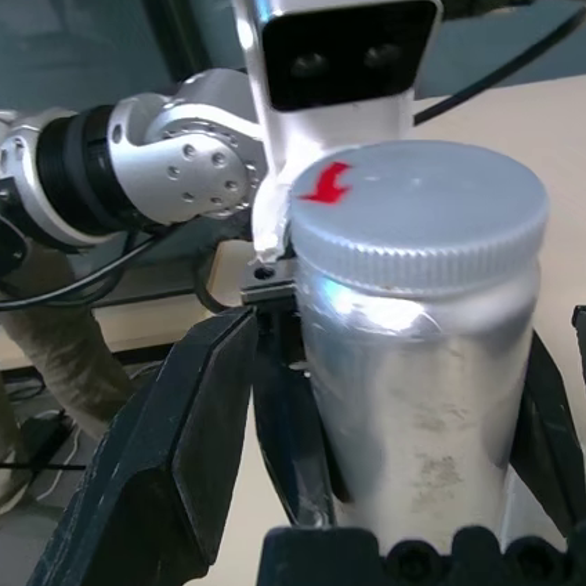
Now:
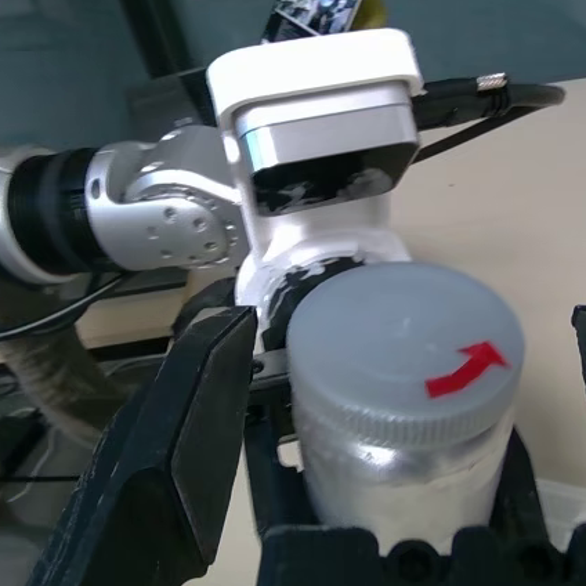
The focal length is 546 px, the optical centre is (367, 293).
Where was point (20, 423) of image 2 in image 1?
[45, 425]
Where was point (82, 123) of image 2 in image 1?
hidden
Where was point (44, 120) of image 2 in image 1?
hidden
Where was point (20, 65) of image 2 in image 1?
[49, 76]
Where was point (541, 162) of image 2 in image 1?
[558, 152]
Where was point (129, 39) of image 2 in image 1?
[153, 48]
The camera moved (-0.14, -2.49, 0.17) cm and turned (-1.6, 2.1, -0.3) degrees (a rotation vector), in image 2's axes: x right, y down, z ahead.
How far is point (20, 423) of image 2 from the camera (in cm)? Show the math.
In image 1: (45, 425)
Lens distortion: small
With the camera's turn undone = (45, 425) rotated by (1.6, -2.1, 0.3) degrees = (19, 410)
Parallax in y = 410 - 423 = -13 px
Pixels from centre = 410 - 293 = 117 px
Depth = (focal length * move down - pixels from centre * move ahead) / parallax = (546 * (-2.49) - 117 * 0.17) / (-13) = (-1359.54 - 19.89) / (-13) = -1379.43 / (-13) = 106.1 cm
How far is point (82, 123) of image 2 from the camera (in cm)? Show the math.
In image 1: hidden, so can't triangulate
Depth ≈ 102.6 cm
